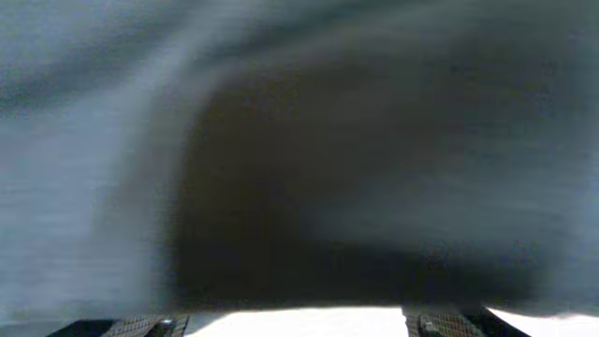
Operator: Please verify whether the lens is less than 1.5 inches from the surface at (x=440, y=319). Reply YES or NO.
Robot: NO
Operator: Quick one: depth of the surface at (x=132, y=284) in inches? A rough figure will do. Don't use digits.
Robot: Four inches
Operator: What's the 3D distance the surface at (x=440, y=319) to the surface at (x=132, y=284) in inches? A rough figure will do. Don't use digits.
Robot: Four inches
